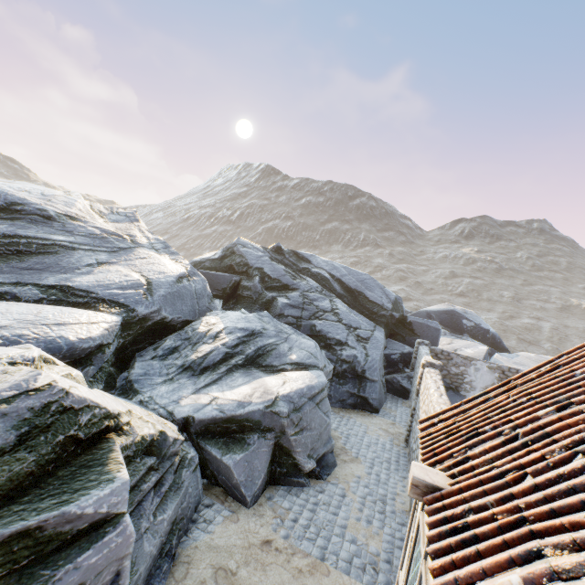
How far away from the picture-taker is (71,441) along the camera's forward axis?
362 cm

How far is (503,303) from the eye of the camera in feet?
184

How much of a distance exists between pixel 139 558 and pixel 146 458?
4.24 ft

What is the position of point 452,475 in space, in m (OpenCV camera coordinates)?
(1.96, 2.23, 3.57)

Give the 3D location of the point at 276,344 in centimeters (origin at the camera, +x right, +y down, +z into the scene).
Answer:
(-60, 193, 1094)

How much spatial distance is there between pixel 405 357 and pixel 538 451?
48.3 ft

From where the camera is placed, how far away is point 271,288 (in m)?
16.8

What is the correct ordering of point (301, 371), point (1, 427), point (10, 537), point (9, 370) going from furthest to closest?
point (301, 371) > point (9, 370) > point (1, 427) > point (10, 537)

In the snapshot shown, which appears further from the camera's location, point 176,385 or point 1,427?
point 176,385

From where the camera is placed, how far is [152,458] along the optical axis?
4.99m

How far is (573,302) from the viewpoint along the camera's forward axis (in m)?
59.2

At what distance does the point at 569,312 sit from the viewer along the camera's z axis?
184 ft

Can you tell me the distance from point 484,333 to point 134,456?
25.9 metres

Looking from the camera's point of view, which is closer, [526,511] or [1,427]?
[526,511]

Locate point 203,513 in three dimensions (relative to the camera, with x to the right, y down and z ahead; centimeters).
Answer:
(-187, 464, 615)

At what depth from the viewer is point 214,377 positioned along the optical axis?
28.1ft

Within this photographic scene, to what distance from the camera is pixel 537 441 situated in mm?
3303

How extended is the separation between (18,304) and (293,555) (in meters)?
8.34

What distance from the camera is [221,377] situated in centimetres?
868

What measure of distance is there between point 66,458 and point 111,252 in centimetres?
967

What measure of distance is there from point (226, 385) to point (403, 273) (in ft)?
209

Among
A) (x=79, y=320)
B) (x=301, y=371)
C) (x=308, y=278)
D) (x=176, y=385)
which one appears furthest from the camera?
(x=308, y=278)

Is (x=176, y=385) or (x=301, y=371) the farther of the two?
(x=301, y=371)
